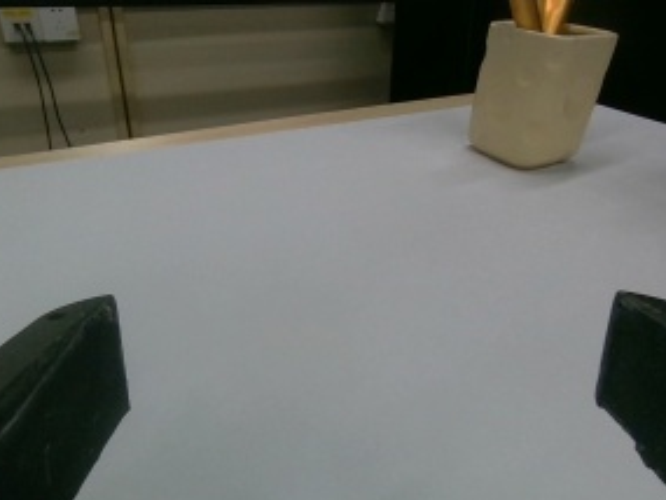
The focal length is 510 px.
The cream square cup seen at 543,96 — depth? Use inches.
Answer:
15.9 in
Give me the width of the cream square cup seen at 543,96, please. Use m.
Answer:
0.099 m
